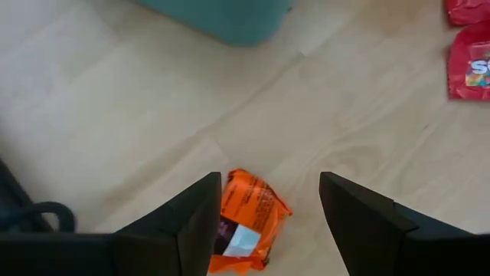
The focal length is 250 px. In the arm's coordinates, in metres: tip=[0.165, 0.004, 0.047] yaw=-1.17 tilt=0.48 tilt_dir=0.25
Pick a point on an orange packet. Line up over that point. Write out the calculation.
Orange packet: pixel (256, 211)
Going straight down, the gripper lands at: (257, 180)
Error right in the image ≈ -0.001 m
Error up in the image ≈ -0.019 m
Image right, in the arm's axes = (cos(yaw), sin(yaw)) = (cos(-1.17), sin(-1.17)) = (0.390, -0.921)
Image up, in the arm's axes = (-sin(yaw), cos(yaw)) = (0.921, 0.390)
Move = error right * image right + error up * image up = -0.001 * (0.390, -0.921) + (-0.019) * (0.921, 0.390) = (-0.018, -0.006) m
New position = tip + move = (0.165, 0.004) + (-0.018, -0.006) = (0.147, -0.002) m
Length of the move = sqrt((-0.018)^2 + (-0.006)^2) = 0.019 m
Lined up before the move (within 0.02 m)? 0.019 < 0.02, so yes
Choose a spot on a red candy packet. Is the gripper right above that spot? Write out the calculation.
Red candy packet: pixel (468, 67)
Going straight down, the gripper lands at: (257, 180)
Error right in the image ≈ 0.158 m
Error up in the image ≈ 0.081 m
Image right, in the arm's axes = (cos(yaw), sin(yaw)) = (cos(-1.17), sin(-1.17)) = (0.390, -0.921)
Image up, in the arm's axes = (-sin(yaw), cos(yaw)) = (0.921, 0.390)
Move = error right * image right + error up * image up = 0.158 * (0.390, -0.921) + 0.081 * (0.921, 0.390) = (0.136, -0.114) m
New position = tip + move = (0.165, 0.004) + (0.136, -0.114) = (0.301, -0.110) m
Length of the move = sqrt(0.136^2 + (-0.114)^2) = 0.177 m
Lined up (within 0.02 m)? 0.177 >= 0.02, so no
